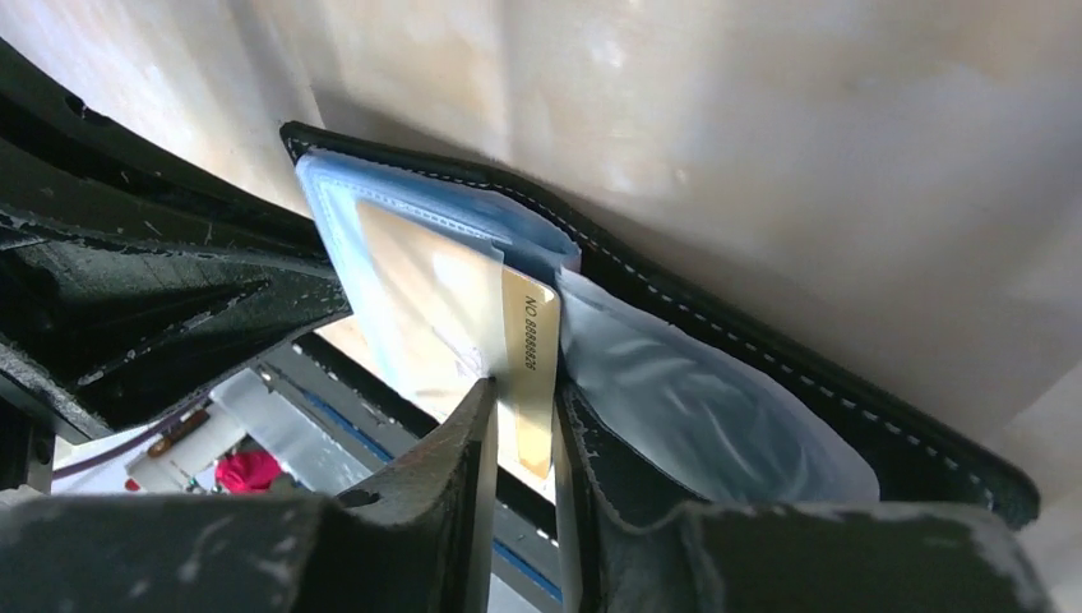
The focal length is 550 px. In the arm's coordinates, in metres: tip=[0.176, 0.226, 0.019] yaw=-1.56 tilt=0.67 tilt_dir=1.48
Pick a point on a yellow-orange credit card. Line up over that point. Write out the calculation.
Yellow-orange credit card: pixel (526, 353)
Spot straight below the gripper: (542, 370)
Gap right in the image ≈ 0.006 m, after correcting for the viewing angle (in raw pixels, the point is left of the landing spot)
Gap up in the image ≈ 0.027 m
Image right, in the arm's axes = (cos(yaw), sin(yaw)) = (cos(-1.56), sin(-1.56)) = (0.011, -1.000)
Image up, in the arm's axes = (-sin(yaw), cos(yaw)) = (1.000, 0.011)
Move = gap right * image right + gap up * image up = 0.006 * (0.011, -1.000) + 0.027 * (1.000, 0.011) = (0.027, -0.006) m
New position = tip + move = (0.176, 0.226) + (0.027, -0.006) = (0.203, 0.220) m
Length of the move = sqrt(0.027^2 + (-0.006)^2) = 0.028 m
Lined up before the move (within 0.02 m)? 0.028 >= 0.02, so no
